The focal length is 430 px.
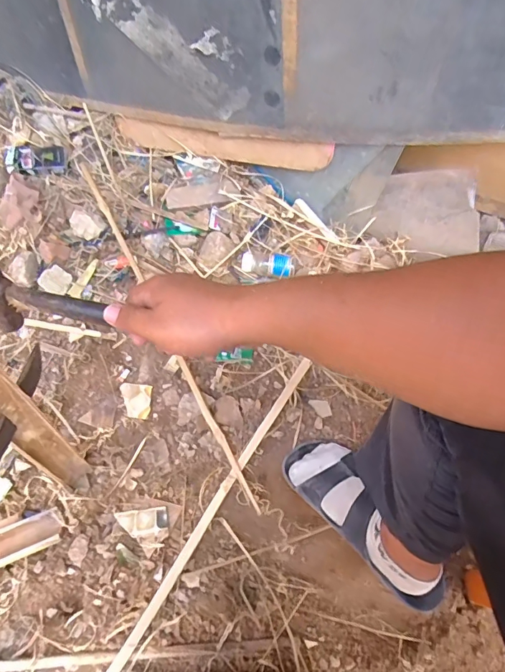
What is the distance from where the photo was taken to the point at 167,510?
0.611 metres

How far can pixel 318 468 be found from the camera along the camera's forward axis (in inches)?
24.43

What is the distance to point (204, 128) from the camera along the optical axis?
0.799 meters

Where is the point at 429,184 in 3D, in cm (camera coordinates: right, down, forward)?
(30.9, -26.5, 75.3)

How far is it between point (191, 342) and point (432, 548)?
1.245 ft

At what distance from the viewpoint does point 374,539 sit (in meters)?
0.547

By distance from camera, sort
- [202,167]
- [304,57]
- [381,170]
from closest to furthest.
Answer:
1. [304,57]
2. [381,170]
3. [202,167]

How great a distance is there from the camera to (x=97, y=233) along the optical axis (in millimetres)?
794

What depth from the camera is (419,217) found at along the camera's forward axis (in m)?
0.802

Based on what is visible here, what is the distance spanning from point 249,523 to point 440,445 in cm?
37.6

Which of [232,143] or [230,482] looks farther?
[232,143]

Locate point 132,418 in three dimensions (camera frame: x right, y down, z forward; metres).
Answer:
(-0.190, 0.130, 0.682)

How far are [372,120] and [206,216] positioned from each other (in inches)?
12.75

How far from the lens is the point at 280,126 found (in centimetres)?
72.7

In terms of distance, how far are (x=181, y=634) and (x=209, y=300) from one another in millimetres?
475

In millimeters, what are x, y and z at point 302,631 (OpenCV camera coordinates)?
(64, 383, 557)

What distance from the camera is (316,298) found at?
0.947ft

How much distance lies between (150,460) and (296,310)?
17.77 inches

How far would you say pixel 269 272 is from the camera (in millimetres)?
765

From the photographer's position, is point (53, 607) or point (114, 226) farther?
point (114, 226)

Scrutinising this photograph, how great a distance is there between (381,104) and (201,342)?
55.0cm

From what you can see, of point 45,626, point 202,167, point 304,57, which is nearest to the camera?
point 45,626
